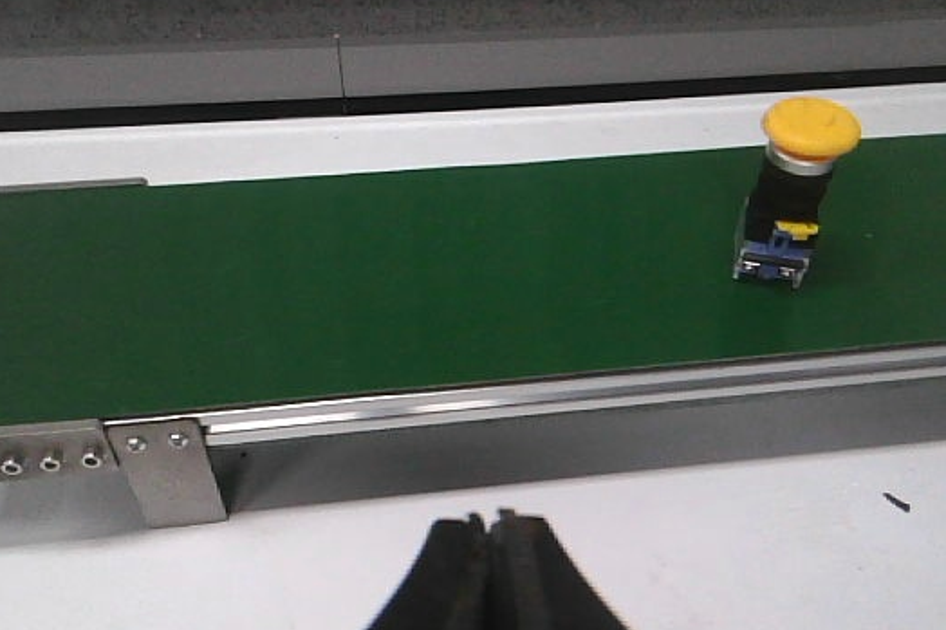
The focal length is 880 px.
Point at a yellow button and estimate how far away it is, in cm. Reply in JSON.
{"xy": [813, 129], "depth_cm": 35.5}
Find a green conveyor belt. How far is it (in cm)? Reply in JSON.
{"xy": [107, 304], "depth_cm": 37.7}
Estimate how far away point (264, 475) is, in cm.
40.3
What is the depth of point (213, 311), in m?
0.376
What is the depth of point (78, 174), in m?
0.548
